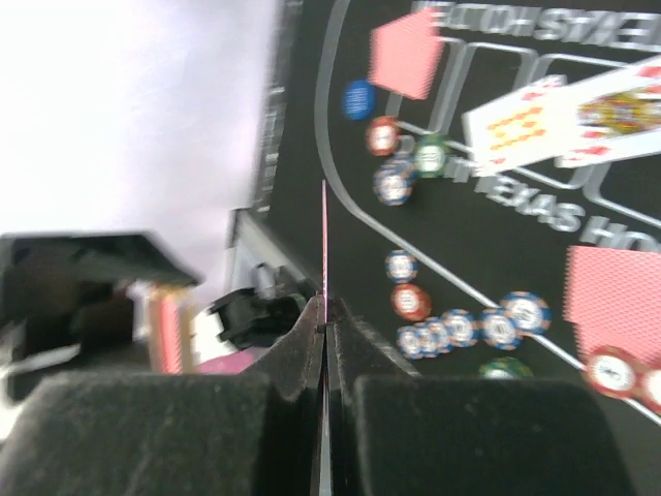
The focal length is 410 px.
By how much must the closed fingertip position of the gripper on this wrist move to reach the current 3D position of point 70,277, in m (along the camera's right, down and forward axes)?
(-0.183, -0.002, 0.135)

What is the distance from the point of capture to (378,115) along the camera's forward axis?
0.495 m

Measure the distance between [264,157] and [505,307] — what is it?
0.522 meters

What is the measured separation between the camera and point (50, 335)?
11.29 inches

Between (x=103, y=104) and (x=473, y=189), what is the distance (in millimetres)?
585

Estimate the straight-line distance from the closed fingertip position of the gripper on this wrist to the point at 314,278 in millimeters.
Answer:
500

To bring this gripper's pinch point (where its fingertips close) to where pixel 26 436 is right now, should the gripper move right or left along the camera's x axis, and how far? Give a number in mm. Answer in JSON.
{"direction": "left", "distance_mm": 22}

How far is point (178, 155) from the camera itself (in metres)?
0.744

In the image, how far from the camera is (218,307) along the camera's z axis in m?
0.594

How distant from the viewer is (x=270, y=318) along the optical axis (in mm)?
597

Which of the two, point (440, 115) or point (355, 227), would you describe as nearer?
point (440, 115)

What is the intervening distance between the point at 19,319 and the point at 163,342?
0.331ft

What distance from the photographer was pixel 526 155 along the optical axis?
34.9 cm

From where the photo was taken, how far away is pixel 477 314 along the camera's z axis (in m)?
0.404

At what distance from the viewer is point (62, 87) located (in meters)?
0.601

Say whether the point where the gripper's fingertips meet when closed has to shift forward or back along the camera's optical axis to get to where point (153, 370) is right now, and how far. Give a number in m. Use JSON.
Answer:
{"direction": "forward", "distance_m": 0.150}

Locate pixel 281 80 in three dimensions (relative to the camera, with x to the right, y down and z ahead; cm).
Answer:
(-8.3, -28.8, 67.5)

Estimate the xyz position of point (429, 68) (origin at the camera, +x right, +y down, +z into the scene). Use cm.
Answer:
(10.4, -19.3, 42.5)

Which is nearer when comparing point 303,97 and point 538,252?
point 538,252

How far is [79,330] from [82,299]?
2.4 centimetres

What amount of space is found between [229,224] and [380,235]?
0.471m

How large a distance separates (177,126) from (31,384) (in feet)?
1.796

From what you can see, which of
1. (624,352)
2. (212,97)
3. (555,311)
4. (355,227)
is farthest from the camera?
(212,97)

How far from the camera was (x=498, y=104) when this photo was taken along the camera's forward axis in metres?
0.366

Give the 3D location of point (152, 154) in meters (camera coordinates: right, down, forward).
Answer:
(-0.319, -0.174, 0.718)

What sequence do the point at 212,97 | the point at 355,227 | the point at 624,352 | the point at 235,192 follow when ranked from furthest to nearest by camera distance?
the point at 235,192 → the point at 212,97 → the point at 355,227 → the point at 624,352
